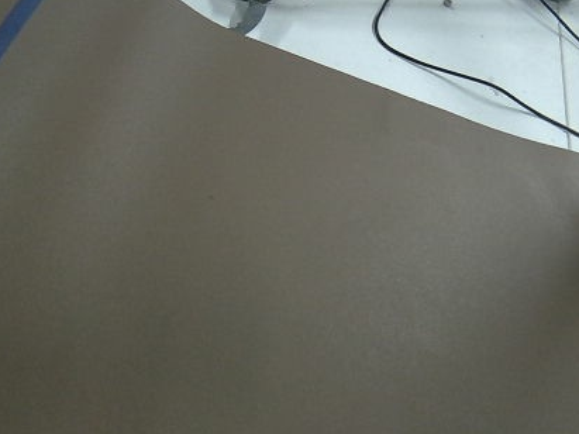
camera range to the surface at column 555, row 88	62.0 cm.
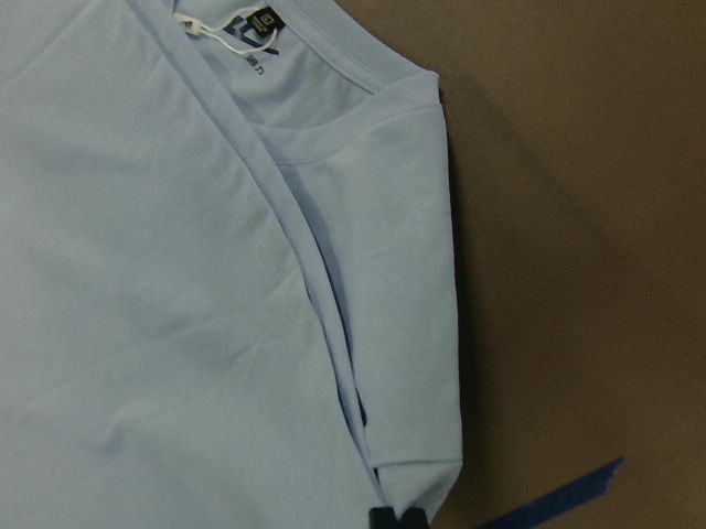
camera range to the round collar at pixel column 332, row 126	26.5 cm.
